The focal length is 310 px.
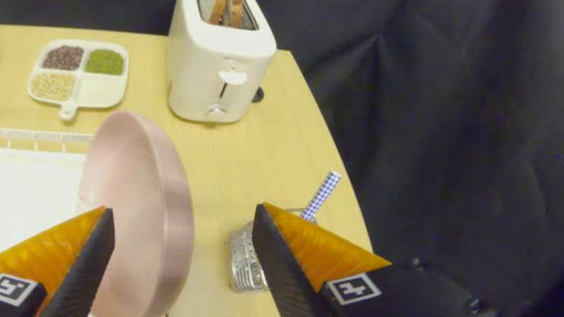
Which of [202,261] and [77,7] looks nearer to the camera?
[202,261]

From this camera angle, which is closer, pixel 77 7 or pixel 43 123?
pixel 43 123

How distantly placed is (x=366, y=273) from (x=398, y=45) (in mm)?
878

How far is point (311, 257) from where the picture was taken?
0.379 ft

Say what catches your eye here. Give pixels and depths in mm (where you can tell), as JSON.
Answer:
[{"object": "spoon", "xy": [322, 193], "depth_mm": 296}, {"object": "basket", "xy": [246, 261], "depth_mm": 330}, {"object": "pink plate", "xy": [140, 214]}]

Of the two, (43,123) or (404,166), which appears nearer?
(43,123)

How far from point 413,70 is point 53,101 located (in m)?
0.855

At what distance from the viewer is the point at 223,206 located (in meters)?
0.406

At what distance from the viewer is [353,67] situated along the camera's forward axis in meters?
0.949

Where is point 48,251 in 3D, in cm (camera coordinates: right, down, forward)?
(-8.3, 4.8, 8.8)

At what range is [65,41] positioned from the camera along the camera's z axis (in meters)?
0.418

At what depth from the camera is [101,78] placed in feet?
1.344

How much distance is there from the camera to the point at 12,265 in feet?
0.230

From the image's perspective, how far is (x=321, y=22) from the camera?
75.3 centimetres

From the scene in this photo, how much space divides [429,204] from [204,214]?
652 mm

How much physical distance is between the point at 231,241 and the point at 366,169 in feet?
2.307

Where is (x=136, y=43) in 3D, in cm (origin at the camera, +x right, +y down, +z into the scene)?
(-28.3, -26.1, 51.4)

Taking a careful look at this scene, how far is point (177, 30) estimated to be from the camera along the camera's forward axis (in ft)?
1.321
